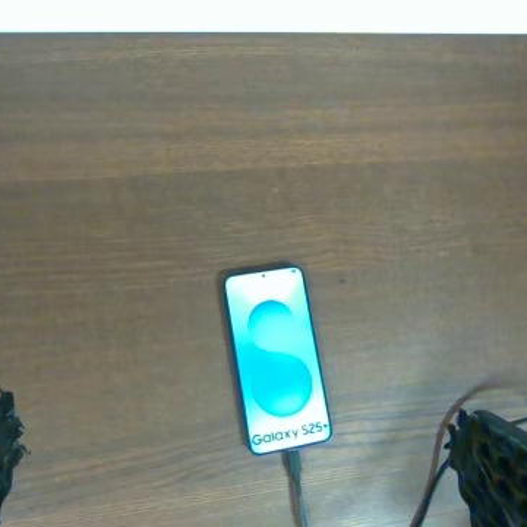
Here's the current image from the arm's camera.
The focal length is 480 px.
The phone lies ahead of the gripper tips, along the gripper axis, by ten inches.
